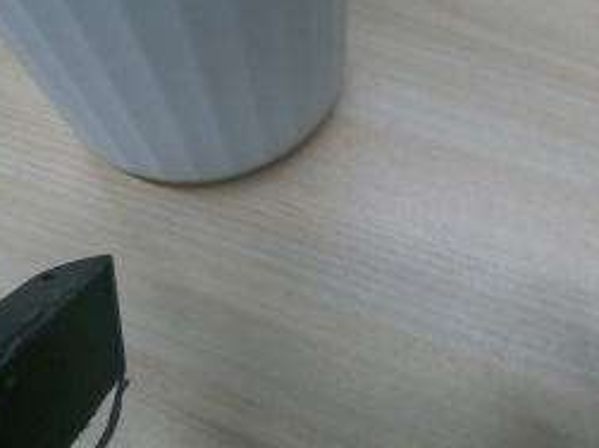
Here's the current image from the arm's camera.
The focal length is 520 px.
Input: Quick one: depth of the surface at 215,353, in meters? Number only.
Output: 0.119
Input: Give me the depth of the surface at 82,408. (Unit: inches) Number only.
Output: 2.9
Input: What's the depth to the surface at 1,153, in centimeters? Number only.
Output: 15.1
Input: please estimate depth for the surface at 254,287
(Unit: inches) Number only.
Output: 5.0
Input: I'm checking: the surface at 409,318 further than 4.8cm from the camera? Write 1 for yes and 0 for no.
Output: 1
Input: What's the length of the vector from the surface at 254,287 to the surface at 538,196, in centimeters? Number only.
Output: 7.7
